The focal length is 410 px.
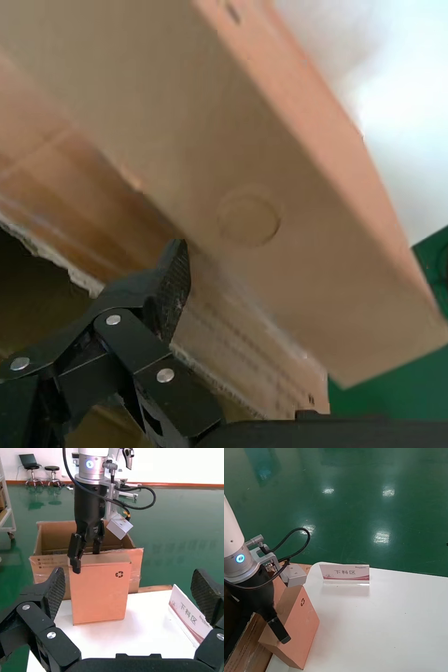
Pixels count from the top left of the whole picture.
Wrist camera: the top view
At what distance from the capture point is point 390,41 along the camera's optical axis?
0.314 m

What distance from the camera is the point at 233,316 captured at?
0.289 m

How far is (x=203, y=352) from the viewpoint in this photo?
0.252m

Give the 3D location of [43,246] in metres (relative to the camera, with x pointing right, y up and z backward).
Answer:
(-0.085, -0.011, -0.208)

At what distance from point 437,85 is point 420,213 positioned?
12.4 centimetres

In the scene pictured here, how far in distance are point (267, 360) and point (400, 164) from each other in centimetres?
21.7

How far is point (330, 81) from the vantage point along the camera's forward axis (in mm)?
335

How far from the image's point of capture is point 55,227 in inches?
8.58

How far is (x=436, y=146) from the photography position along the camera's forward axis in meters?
0.351

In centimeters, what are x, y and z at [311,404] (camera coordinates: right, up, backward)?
(7.1, -14.6, -31.8)

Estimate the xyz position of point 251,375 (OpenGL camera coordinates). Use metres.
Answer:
(0.020, -0.104, -0.278)

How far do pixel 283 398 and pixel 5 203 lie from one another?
8.58 inches

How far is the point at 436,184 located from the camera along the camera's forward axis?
14.47 inches

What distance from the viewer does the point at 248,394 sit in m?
0.268

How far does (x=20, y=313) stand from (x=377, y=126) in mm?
431

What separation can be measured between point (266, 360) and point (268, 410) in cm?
3.5

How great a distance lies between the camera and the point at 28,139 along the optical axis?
239 mm
